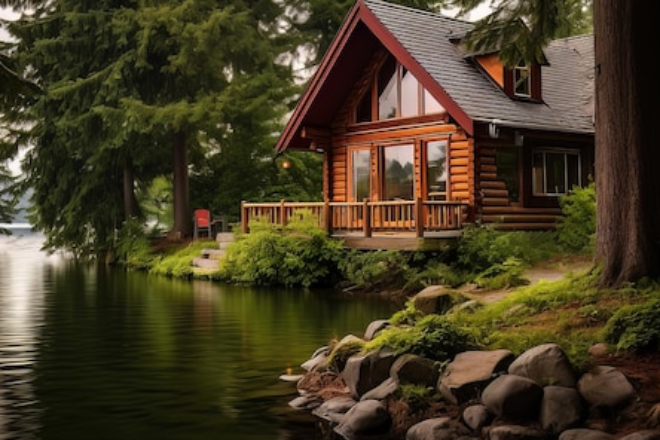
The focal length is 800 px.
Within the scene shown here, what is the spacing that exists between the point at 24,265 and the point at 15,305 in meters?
18.9

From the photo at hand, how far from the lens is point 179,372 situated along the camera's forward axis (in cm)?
1077

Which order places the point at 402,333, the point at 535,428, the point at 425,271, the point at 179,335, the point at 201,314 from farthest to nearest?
the point at 425,271, the point at 201,314, the point at 179,335, the point at 402,333, the point at 535,428

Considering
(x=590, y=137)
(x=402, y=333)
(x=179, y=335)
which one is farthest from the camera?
(x=590, y=137)

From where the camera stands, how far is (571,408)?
275 inches

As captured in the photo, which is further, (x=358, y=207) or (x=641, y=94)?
(x=358, y=207)

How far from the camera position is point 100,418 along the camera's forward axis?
8.37m

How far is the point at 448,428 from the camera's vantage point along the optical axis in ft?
23.9

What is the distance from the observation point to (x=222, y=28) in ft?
100

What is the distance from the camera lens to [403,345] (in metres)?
8.96

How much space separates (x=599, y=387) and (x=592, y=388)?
0.07 m

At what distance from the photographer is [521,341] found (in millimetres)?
8670

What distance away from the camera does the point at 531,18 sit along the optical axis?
12280mm

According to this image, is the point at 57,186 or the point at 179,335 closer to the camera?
the point at 179,335

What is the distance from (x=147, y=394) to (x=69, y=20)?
2637 centimetres

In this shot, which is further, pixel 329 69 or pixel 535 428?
pixel 329 69

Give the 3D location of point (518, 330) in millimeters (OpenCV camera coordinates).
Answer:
(2186, 1286, 9292)

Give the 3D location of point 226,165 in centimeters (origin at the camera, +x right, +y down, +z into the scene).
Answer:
(-432, -227, 3352)

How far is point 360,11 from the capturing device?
74.9ft

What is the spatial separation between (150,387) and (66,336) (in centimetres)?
496

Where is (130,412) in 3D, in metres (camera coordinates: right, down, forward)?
(-2.12, 2.04, 8.61)

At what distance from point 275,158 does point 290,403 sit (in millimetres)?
24378

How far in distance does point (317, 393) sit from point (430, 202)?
12.5 m
